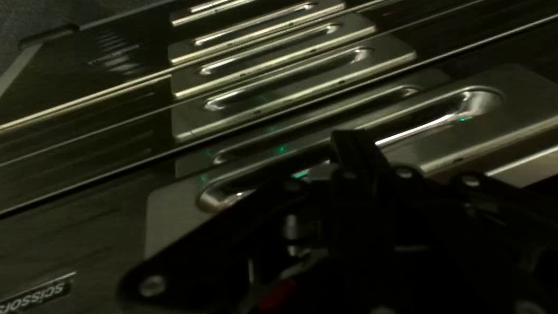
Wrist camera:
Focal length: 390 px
**By what amount is pixel 188,223 deeper than pixel 542,234, in mm?**
78 mm

**By what amount is pixel 374,156 deeper than pixel 464,177, in mm?**
23 mm

**Using depth, how far is pixel 188,223 from pixel 484,193, in mm?**
123 mm

**what is distance of pixel 494,200 to the camera
In mm, please.**
112 mm

**depth from camera for pixel 484,193
In mm, please.**
115 mm

**Could you work out the distance between pixel 464,177 and pixel 494,200, in mm?**
14 mm

